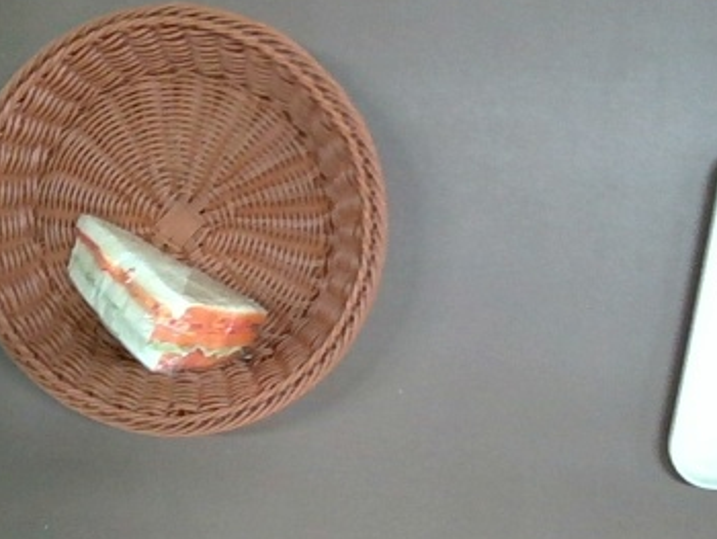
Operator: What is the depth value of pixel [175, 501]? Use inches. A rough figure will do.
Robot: 24 in
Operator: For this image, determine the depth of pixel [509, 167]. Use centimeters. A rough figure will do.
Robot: 59 cm
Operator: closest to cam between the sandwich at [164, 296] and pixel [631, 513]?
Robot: the sandwich at [164, 296]
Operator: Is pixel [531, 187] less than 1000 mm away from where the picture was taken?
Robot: yes
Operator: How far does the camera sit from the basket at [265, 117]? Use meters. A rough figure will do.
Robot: 0.57 m
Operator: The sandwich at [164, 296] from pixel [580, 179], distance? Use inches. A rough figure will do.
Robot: 12 in
